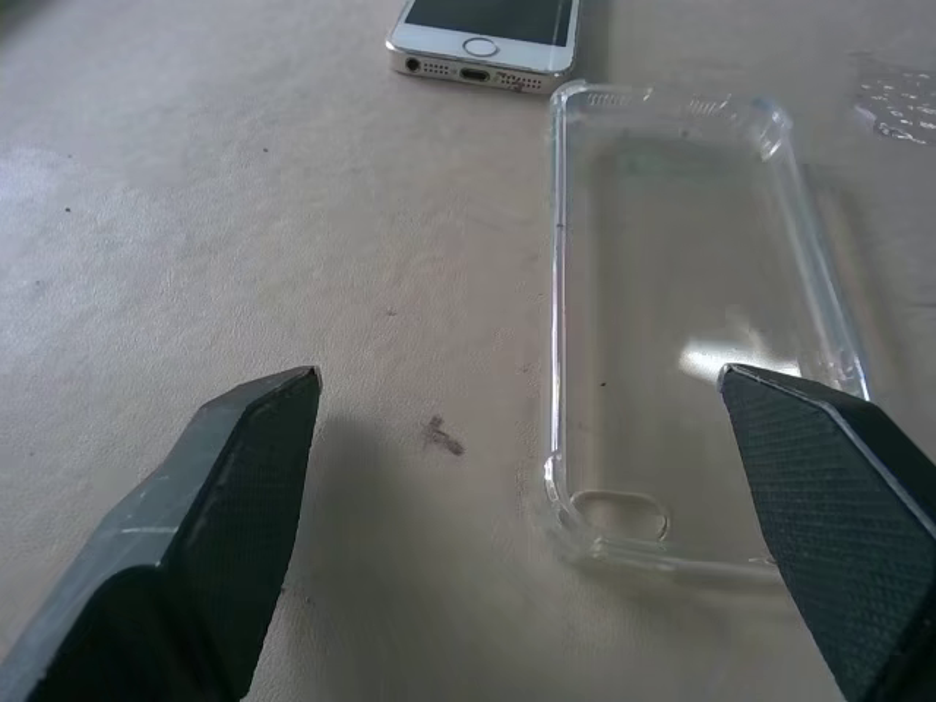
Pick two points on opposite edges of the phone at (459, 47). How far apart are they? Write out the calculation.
Physical size: about 5.5 cm
Edge pixels: (386, 47), (576, 47)
Apparent size = 576 - 386 = 190 px
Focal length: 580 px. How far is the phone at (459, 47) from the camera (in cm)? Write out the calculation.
Distance from the camera = focal length * physical size / apparent size = 580 * 5.5 / 190 = 16.8 cm
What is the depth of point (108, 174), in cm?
13.8
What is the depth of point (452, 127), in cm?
15.6
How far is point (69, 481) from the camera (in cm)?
9.5
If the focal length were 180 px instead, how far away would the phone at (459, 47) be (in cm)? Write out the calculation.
Distance from the camera = focal length * physical size / apparent size = 180 * 5.5 / 190 = 5.2 cm
